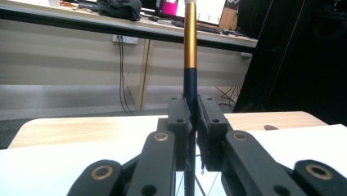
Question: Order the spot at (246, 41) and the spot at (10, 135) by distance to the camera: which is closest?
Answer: The spot at (10, 135).

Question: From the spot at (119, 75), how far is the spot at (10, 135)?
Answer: 0.77 metres.

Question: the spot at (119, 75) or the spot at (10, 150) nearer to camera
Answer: The spot at (10, 150).

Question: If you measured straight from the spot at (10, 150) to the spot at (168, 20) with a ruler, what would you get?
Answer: 1.57 metres.

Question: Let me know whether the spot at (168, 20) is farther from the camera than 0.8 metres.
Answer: Yes.

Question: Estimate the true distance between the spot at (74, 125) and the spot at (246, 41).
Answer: 1.70 metres.

